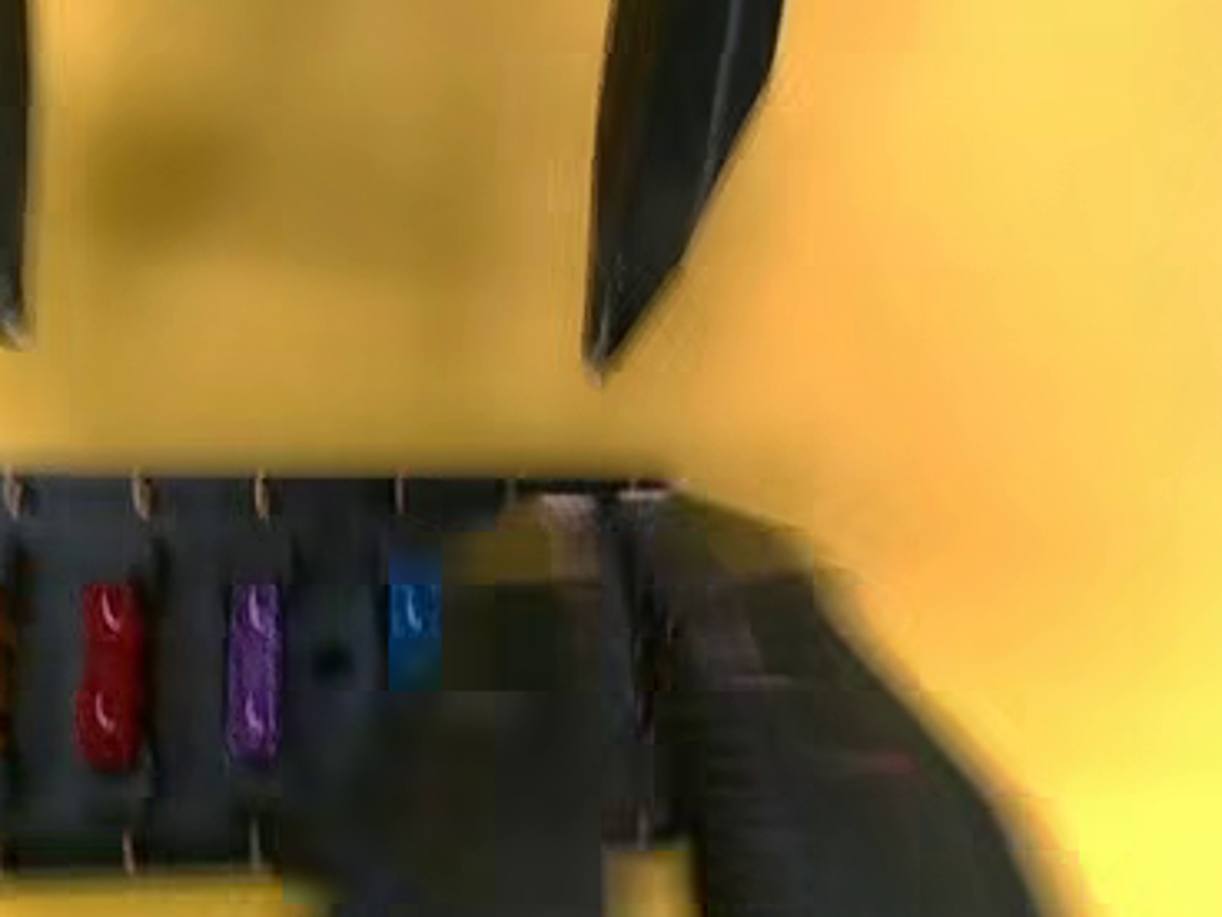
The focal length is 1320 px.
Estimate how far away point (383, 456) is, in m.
0.179
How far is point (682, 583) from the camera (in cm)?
8.0
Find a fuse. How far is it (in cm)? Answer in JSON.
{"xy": [254, 606], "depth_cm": 14.9}
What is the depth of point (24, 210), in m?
0.154
